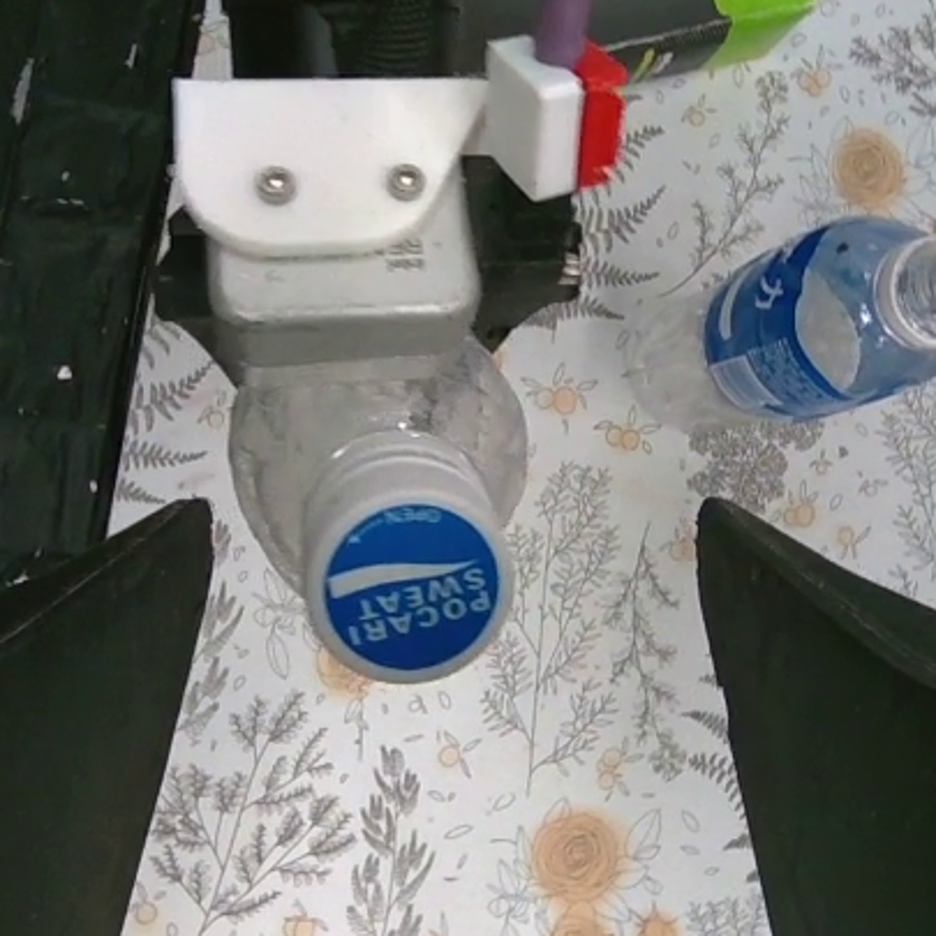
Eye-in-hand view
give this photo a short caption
robot gripper over a floral tabletop

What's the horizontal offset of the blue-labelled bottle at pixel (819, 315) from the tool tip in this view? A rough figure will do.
Right by 109 mm.

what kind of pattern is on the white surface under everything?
it has a botanical print with grey leafy sprigs and soft orange flowers.

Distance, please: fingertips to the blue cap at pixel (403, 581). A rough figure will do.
26 mm.

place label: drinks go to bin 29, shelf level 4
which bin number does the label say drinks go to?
bin 29

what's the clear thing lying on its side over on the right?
a plastic bottle

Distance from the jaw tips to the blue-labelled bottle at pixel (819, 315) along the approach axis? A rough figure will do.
115 mm.

